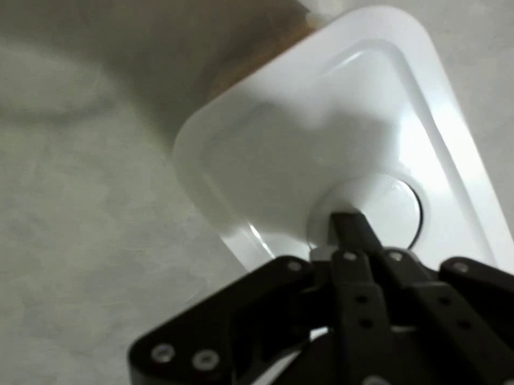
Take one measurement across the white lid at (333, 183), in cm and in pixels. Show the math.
Actual size ≈ 10.8 cm
Opposite edges: (219, 231), (467, 129)
Size in the image = √((467 - 219)² + (231 - 129)²) = 268 px
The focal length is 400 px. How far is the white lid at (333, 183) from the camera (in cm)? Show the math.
Distance = focal length · actual size / size in the image = 400 · 10.8 / 268 = 16.1 cm
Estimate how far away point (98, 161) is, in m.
0.322
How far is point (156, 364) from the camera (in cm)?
8.2
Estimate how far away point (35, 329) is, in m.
0.393
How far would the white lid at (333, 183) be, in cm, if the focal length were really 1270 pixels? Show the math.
Distance = focal length · actual size / size in the image = 1270 · 10.8 / 268 = 51.2 cm
